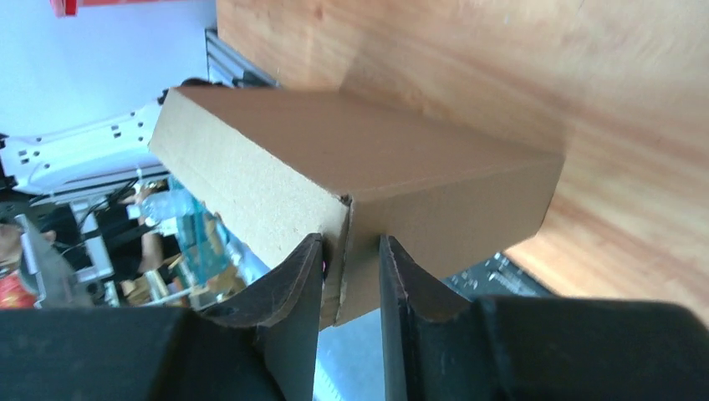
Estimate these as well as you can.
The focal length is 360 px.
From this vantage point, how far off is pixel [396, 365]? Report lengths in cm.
7.9 centimeters, roughly.

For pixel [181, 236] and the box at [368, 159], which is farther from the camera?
pixel [181, 236]

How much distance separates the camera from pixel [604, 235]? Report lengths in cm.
It's 22.8 centimeters away.

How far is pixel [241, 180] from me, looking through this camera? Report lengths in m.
Estimated at 0.187 meters.

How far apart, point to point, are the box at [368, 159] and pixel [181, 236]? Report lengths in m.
approx 1.154 meters

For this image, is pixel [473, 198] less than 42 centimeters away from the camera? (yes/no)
yes

